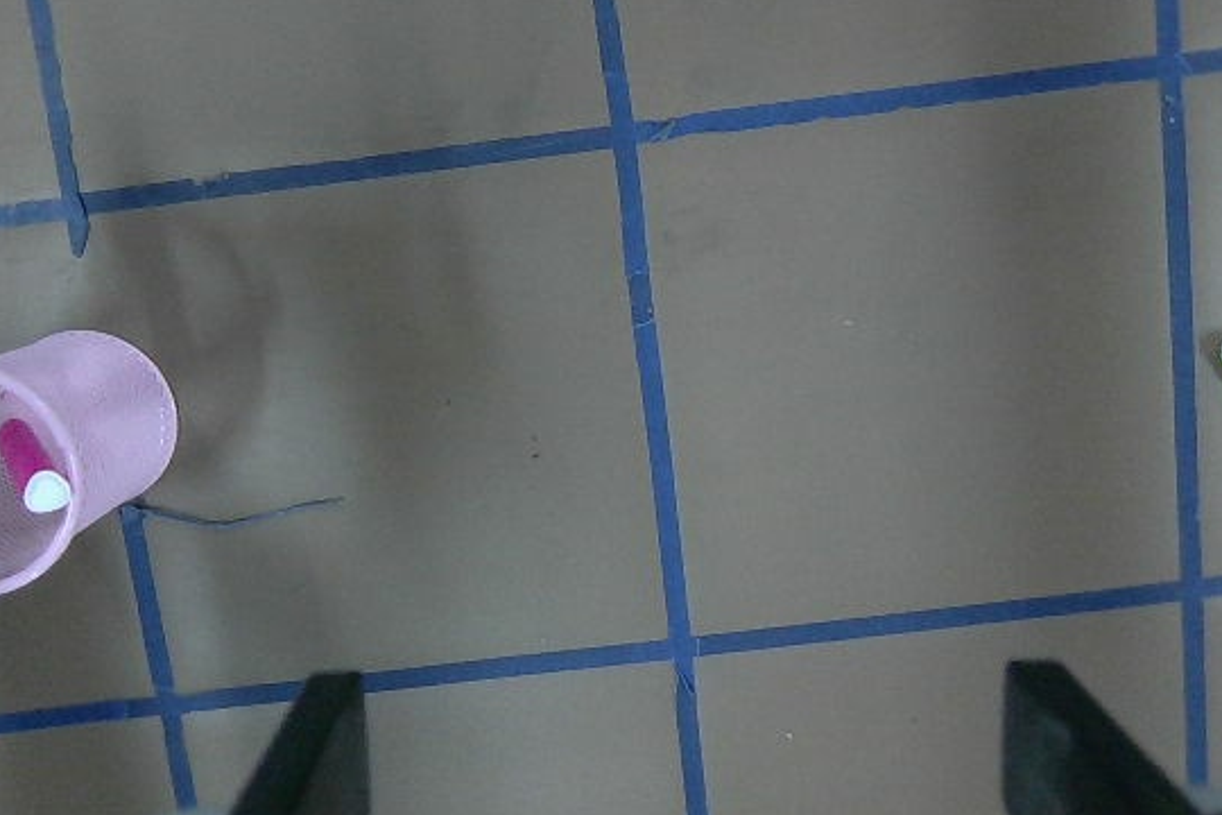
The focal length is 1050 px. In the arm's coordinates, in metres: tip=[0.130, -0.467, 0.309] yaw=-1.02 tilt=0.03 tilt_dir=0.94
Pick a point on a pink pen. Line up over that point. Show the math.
Pink pen: pixel (44, 487)
Where the gripper would land: (637, 383)
Gap right in the image: about -0.210 m
Gap up in the image: about -0.014 m
Image right, in the arm's axes = (cos(yaw), sin(yaw)) = (cos(-1.02), sin(-1.02)) = (0.523, -0.852)
Image up, in the arm's axes = (-sin(yaw), cos(yaw)) = (0.852, 0.523)
Move = gap right * image right + gap up * image up = -0.210 * (0.523, -0.852) + (-0.014) * (0.852, 0.523) = (-0.122, 0.172) m
Target = tip + move = (0.130, -0.467) + (-0.122, 0.172) = (0.008, -0.295) m
Length of the move = sqrt((-0.122)^2 + 0.172^2) = 0.211 m
Already lined up (within 0.02 m)? 0.211 >= 0.02, so no
